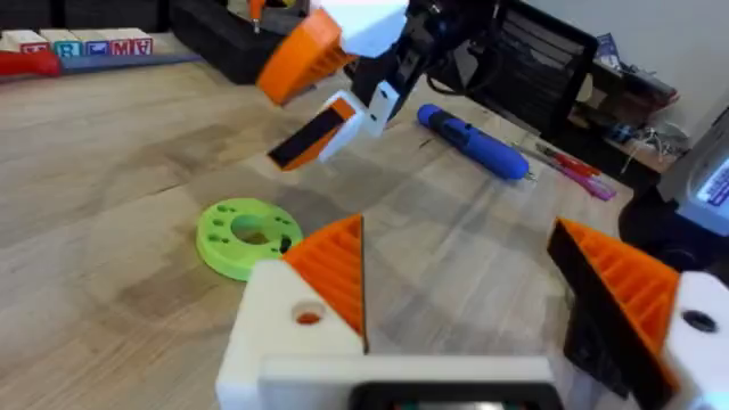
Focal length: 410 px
Compare the depth of the surface at x=664, y=141 and the surface at x=442, y=351; which is closer to the camera? The surface at x=442, y=351.
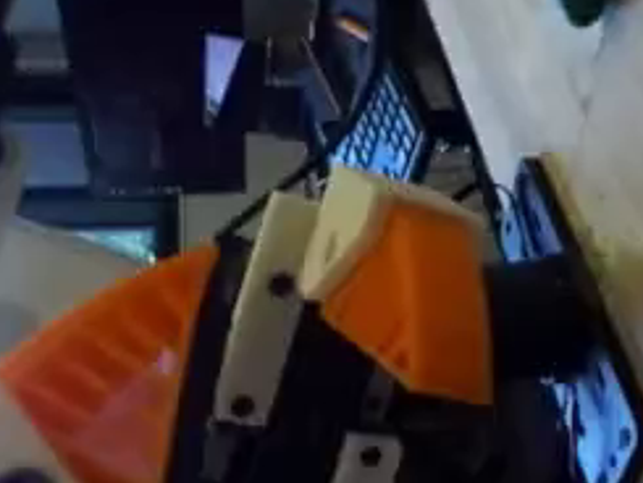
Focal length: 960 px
Compare the depth of the surface at x=408, y=366 and the surface at x=266, y=284; which is closer to the camera? The surface at x=408, y=366.
